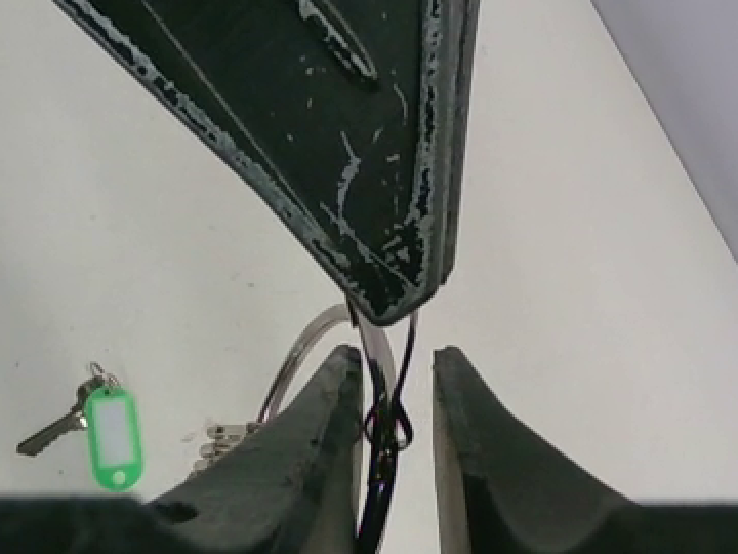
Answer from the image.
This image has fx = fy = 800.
<question>How far does the surface at (698, 304) sit from the surface at (335, 111)?
A. 23.2 inches
B. 34.2 inches</question>
<answer>A</answer>
<question>Depth estimate for the surface at (698, 304), please.
A. 44.2 inches
B. 24.8 inches
C. 78.8 inches
D. 13.9 inches</question>
<answer>B</answer>
<question>Please tell me the depth of the surface at (698, 323) as seen from the camera.
A. 24.4 inches
B. 14.3 inches</question>
<answer>A</answer>
